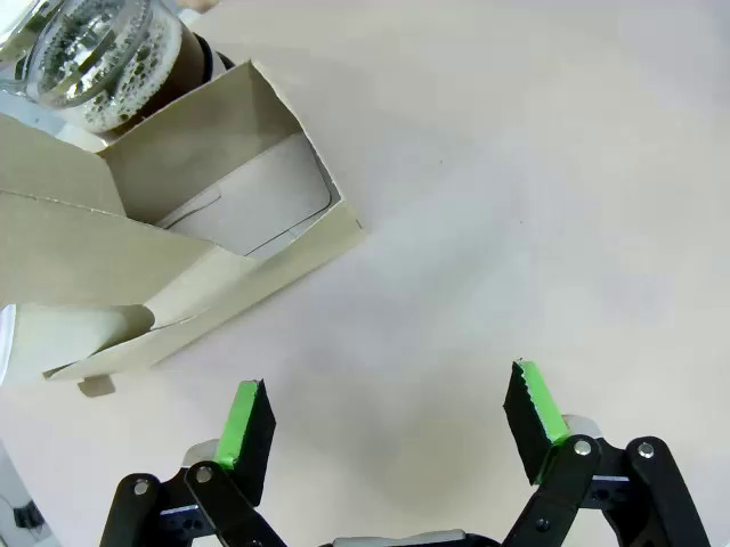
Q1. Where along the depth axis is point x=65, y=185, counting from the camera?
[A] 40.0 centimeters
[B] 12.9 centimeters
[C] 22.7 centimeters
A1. B

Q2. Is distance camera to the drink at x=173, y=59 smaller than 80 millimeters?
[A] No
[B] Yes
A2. A

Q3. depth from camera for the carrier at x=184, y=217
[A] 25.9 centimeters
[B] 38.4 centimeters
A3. A

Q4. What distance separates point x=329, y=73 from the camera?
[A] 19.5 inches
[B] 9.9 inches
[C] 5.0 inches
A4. B

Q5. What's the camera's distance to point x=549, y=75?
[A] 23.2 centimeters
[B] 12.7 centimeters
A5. A

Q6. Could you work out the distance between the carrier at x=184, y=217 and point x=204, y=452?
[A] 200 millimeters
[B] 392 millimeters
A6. A

